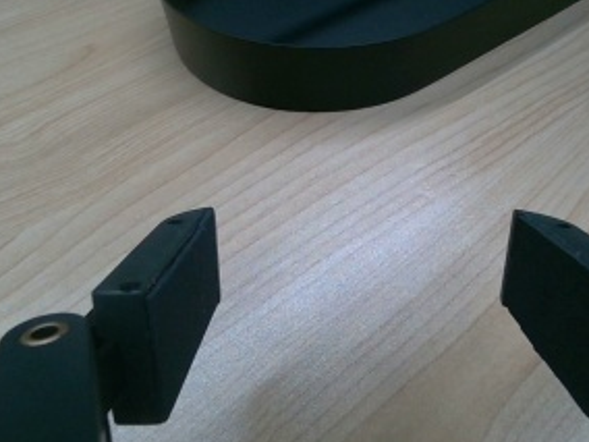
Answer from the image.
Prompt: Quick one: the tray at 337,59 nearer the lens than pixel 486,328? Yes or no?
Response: no

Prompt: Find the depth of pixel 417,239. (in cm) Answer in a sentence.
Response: Pixel 417,239 lies at roughly 14.8 cm from the camera.

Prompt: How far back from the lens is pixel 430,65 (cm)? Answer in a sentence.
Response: Looking through the camera, pixel 430,65 is about 18.5 cm away.

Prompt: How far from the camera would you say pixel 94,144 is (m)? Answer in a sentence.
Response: Seen from the camera, pixel 94,144 lies at a depth of 0.185 m.

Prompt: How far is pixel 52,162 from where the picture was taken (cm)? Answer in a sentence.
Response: Pixel 52,162 appears at a camera distance of 18.0 cm.

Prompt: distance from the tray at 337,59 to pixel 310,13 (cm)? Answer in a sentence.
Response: Taking depth into account, the tray at 337,59 and pixel 310,13 are 7.7 cm apart.

